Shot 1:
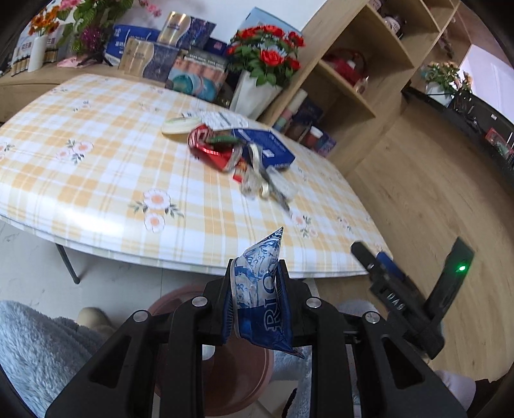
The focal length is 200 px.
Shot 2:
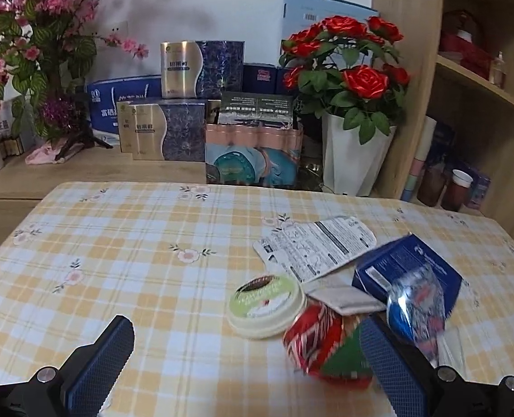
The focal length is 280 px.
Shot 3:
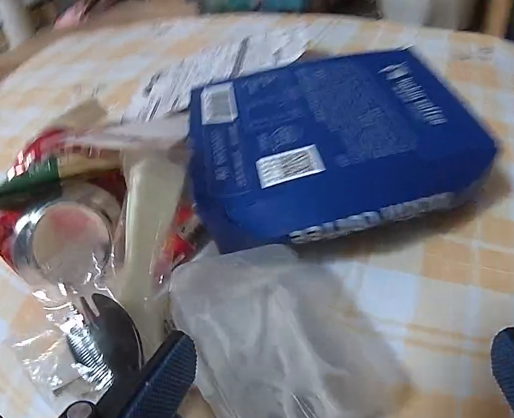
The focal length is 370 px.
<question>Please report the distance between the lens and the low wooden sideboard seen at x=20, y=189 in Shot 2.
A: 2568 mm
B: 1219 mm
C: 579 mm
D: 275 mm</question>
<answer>C</answer>
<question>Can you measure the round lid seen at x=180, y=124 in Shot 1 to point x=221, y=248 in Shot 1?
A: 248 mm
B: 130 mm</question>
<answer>A</answer>
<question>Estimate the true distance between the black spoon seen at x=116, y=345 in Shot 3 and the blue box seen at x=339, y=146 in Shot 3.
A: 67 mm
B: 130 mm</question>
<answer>B</answer>
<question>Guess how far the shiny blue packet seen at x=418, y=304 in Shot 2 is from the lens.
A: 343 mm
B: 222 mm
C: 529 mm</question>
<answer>B</answer>
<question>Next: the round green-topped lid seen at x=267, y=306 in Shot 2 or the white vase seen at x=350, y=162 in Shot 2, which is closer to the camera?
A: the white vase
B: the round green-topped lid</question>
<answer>B</answer>
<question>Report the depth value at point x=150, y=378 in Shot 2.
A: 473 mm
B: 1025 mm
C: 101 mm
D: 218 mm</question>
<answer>D</answer>
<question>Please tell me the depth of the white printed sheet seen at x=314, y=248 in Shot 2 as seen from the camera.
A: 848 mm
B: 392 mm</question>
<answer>B</answer>
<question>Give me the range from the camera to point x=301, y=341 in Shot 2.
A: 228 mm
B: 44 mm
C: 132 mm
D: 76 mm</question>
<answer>A</answer>
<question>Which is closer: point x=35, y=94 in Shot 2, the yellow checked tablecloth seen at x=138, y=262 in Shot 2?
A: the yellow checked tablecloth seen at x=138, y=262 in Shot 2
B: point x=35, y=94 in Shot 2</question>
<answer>A</answer>
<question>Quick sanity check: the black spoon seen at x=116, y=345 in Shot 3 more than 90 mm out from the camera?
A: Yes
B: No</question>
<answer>A</answer>
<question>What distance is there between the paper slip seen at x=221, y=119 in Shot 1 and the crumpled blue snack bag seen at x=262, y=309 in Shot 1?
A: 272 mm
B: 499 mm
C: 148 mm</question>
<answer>B</answer>
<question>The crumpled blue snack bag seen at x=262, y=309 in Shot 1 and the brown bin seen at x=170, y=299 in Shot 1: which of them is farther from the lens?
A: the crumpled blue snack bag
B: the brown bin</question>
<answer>B</answer>
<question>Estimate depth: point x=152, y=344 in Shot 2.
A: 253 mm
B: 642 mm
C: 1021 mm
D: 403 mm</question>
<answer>A</answer>
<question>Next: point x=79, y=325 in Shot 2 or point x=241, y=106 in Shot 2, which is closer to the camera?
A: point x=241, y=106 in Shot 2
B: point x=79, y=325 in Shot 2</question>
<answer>B</answer>
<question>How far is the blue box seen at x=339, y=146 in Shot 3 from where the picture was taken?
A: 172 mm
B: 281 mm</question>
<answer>A</answer>
